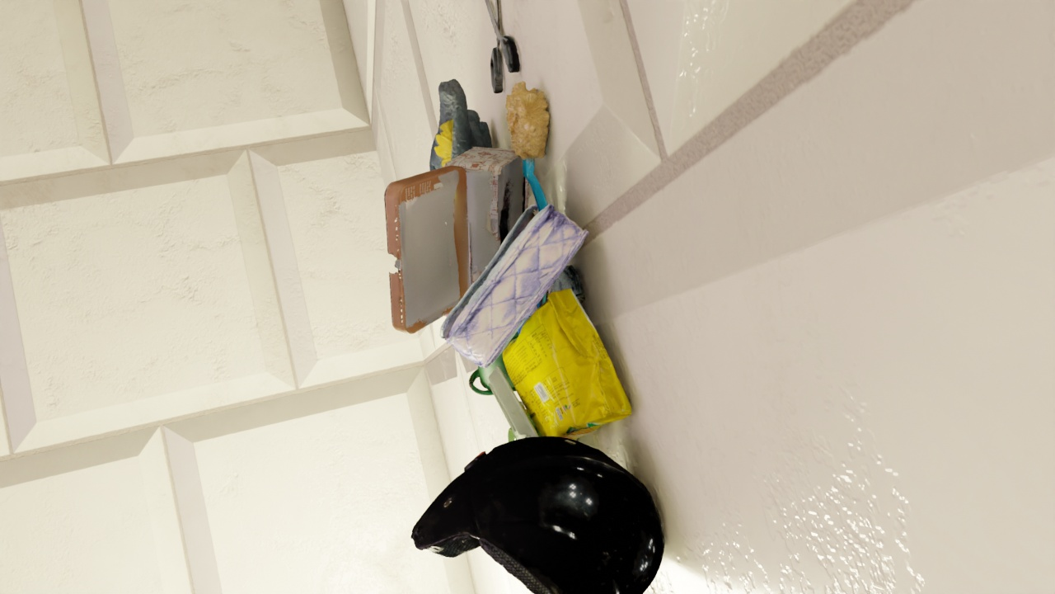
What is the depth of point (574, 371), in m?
0.878
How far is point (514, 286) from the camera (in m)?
0.812
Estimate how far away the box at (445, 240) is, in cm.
93.3
